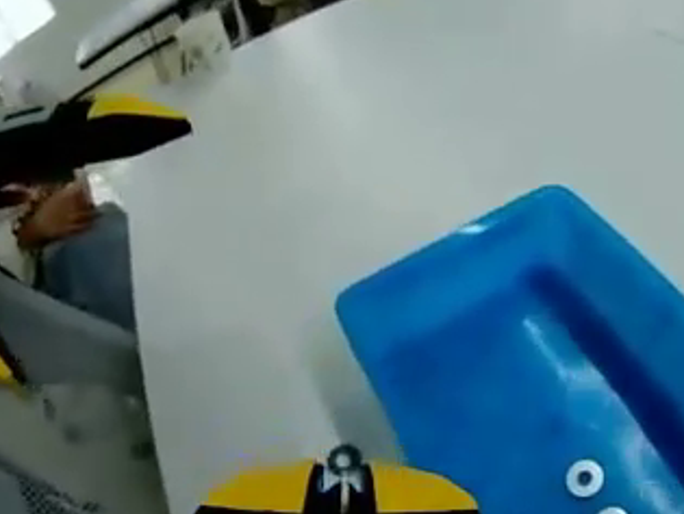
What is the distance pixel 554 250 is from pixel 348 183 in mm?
167

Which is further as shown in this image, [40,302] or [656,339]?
[40,302]

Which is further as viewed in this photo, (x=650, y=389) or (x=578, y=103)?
(x=578, y=103)

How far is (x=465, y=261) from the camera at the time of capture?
20.5 cm

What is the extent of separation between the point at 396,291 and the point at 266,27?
32.14 inches

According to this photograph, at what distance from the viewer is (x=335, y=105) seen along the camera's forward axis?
1.377ft

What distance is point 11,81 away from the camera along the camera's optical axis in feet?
10.132

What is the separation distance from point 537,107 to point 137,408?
1.200 ft

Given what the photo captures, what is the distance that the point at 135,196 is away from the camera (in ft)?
1.402

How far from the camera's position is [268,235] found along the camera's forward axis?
321 millimetres

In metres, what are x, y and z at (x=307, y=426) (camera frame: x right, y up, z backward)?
(-0.017, -0.084, -0.215)

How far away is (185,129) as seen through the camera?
185 millimetres

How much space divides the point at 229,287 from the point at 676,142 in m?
0.335

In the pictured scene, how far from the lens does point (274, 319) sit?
0.268 m

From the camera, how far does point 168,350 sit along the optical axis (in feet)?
0.902

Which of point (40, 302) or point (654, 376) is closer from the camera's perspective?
point (654, 376)

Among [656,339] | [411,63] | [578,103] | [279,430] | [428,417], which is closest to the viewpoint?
[656,339]

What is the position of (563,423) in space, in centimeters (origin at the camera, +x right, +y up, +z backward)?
(9.6, -7.3, -17.4)

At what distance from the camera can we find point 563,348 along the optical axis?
19.7cm

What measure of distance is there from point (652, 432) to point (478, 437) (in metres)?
0.080

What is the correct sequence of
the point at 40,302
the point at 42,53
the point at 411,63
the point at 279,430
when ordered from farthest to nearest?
the point at 42,53 > the point at 411,63 > the point at 40,302 > the point at 279,430

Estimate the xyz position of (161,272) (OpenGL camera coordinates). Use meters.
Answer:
(-0.137, -0.012, -0.330)

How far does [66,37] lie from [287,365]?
4.173 metres
